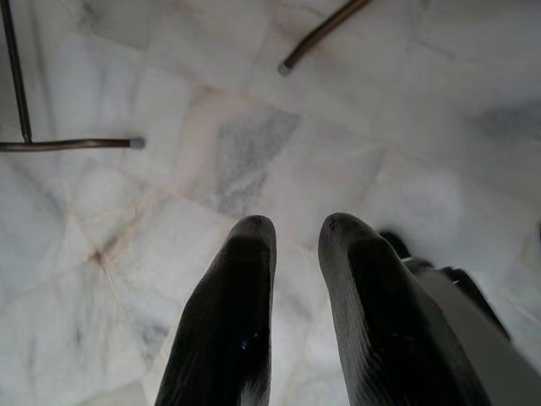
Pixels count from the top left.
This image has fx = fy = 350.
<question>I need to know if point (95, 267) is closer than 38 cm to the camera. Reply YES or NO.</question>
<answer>NO</answer>
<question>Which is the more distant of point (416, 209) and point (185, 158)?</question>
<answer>Point (185, 158)</answer>
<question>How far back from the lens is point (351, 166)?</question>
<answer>67.1 cm</answer>
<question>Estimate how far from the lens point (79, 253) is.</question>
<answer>88.1 cm</answer>
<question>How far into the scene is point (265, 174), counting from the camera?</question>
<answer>72.4 cm</answer>
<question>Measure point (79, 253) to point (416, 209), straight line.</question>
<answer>80.5 cm</answer>
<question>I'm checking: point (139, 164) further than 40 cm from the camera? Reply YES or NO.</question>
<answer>YES</answer>
